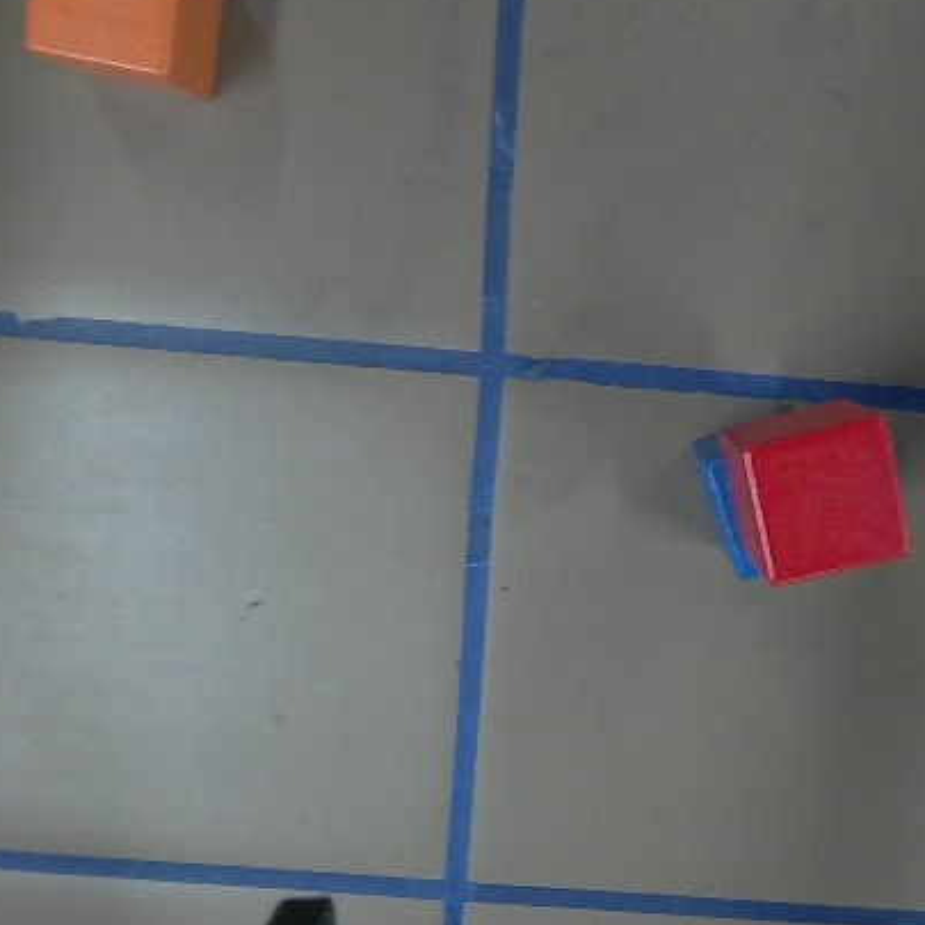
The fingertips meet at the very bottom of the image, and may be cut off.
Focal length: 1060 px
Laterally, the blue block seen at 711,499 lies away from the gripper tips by 1.6 in right.
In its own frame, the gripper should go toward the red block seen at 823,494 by 2.8 in right and 1.9 in up.
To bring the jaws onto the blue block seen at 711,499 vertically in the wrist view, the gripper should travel 1.7 in up.
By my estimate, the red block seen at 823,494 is 13.9 in from the camera.
